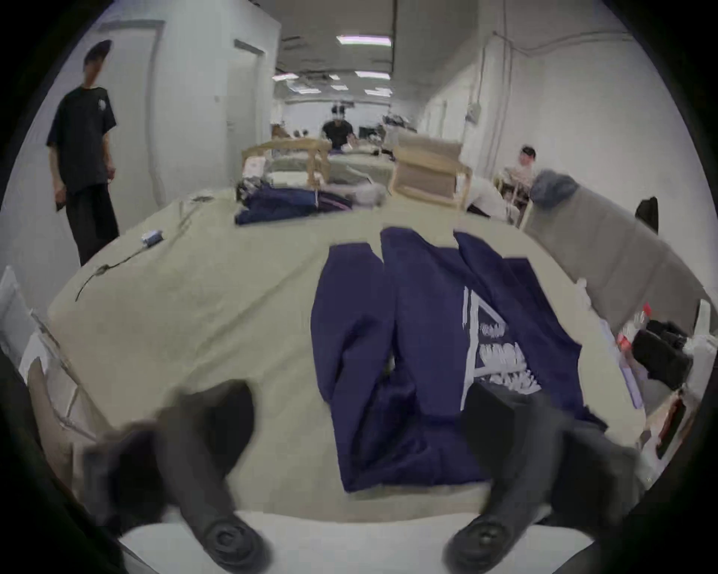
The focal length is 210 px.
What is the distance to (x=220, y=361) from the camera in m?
0.245

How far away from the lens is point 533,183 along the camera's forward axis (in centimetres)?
74.9

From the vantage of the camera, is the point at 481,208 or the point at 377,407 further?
the point at 481,208

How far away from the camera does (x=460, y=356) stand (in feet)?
0.943

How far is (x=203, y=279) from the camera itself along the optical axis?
14.61 inches

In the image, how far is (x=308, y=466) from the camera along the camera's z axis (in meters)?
0.170

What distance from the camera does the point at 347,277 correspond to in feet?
1.265

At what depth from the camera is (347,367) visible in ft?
0.823

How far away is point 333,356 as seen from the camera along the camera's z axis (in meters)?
0.259

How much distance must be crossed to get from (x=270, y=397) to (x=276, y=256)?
0.316 meters

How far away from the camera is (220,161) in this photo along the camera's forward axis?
6.402ft

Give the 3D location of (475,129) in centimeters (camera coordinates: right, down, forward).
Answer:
(205.2, -278.9, 269.0)

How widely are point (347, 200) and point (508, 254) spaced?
61.0 centimetres

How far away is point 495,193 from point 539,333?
1677 mm

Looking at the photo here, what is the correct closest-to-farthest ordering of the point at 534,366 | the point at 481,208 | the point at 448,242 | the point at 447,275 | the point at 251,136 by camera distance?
the point at 534,366 → the point at 447,275 → the point at 448,242 → the point at 481,208 → the point at 251,136

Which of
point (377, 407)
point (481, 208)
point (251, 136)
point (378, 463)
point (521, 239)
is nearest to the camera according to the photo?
point (378, 463)

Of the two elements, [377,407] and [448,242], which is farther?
[448,242]

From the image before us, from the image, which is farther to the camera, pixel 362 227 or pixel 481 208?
pixel 481 208

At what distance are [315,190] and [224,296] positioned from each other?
489mm

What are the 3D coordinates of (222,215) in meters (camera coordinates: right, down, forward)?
(-0.499, -0.265, 0.646)

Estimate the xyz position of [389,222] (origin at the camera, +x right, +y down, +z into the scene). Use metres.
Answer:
(0.100, -0.216, 0.677)

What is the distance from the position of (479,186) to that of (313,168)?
134.0cm

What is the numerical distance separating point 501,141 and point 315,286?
3.974 meters
